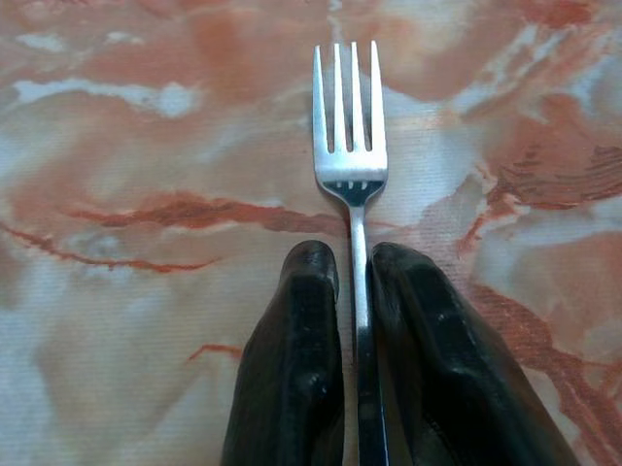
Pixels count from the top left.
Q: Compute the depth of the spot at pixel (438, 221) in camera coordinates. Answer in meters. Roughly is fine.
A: 0.11m.
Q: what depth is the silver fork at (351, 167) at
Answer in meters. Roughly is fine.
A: 0.11m.
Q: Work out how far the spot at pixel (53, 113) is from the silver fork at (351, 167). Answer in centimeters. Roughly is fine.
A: 11cm.
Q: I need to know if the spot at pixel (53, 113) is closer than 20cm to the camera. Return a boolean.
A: True
